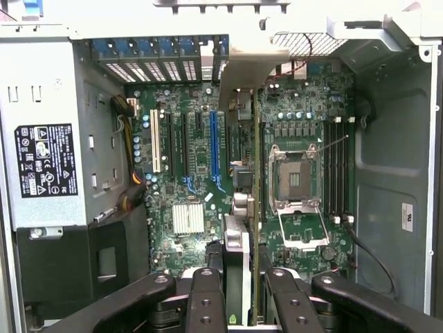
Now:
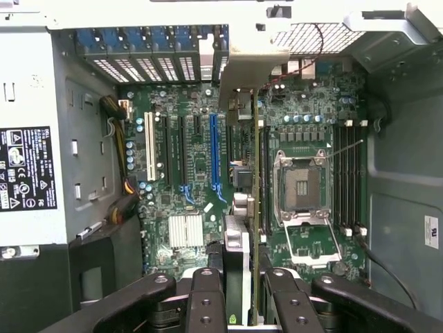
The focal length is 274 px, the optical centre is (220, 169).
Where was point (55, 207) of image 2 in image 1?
[76, 193]
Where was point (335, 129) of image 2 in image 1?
[325, 125]
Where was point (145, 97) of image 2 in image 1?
[150, 95]
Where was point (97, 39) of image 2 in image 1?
[110, 45]
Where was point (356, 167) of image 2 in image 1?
[344, 160]
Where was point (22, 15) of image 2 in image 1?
[47, 27]
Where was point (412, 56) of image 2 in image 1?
[392, 60]
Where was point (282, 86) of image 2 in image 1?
[277, 85]
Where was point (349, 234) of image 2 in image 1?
[337, 221]
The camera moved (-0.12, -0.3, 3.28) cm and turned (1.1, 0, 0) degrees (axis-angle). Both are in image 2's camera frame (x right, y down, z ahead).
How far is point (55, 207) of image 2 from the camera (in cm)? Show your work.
Same point in image 1: (76, 193)
Lens distortion: small
With the camera's turn undone = (76, 193) rotated by (-1.1, 0, 0) degrees = (76, 198)
Parallax in x = 76 - 55 = 21 px
Pixels from centre = 76 - 220 = -144 px
Depth = (focal length * move right - pixels from centre * move ahead) / parallax = (274 * (-0.12) - (-144) * 3.28) / 21 = (-32.88 - (-472.32)) / 21 = 439.44 / 21 = 20.9 cm
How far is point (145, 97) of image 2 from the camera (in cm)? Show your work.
Same point in image 1: (150, 95)
Lens distortion: small
With the camera's turn undone = (150, 95) rotated by (-1.1, 0, 0) degrees = (150, 101)
Parallax in x = 150 - 145 = 5 px, too small to triangulate
Depth: about 35.2 cm
